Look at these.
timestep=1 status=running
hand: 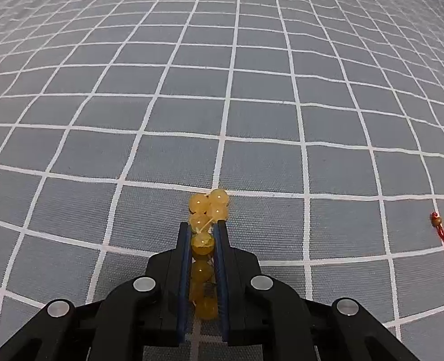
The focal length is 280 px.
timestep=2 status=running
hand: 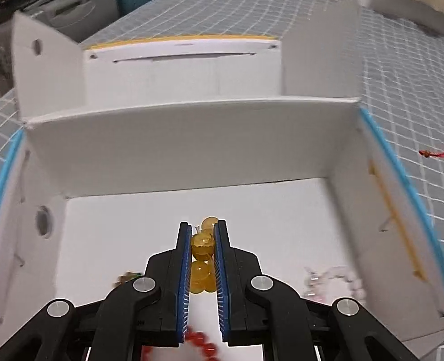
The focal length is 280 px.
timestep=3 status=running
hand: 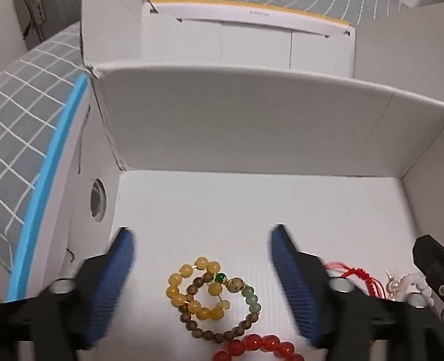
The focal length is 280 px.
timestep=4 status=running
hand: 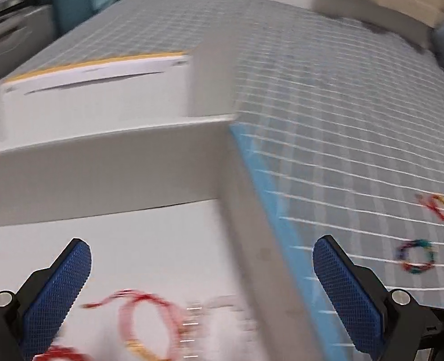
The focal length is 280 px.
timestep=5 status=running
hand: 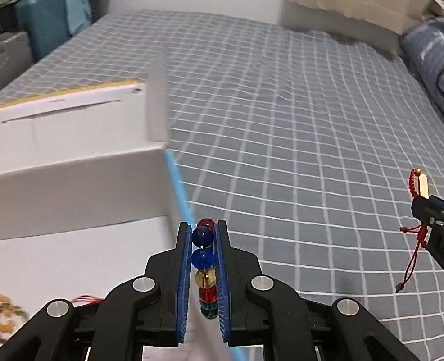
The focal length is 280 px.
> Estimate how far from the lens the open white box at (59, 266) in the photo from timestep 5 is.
Its depth is about 0.294 m.
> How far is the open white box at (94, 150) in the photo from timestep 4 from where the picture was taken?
Depth: 0.234 m.
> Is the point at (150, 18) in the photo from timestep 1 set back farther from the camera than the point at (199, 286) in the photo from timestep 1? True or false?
True
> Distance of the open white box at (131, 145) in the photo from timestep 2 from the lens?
About 0.254 m.
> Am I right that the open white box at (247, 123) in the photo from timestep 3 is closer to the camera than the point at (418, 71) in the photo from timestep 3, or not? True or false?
True
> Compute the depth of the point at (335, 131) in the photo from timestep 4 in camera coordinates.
It's 0.494 m away.
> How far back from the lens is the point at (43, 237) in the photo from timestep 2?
I'd estimate 0.232 m.
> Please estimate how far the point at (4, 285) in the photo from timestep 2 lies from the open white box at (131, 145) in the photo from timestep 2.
Around 0.173 m.
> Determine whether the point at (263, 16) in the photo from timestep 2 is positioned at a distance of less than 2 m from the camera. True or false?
True
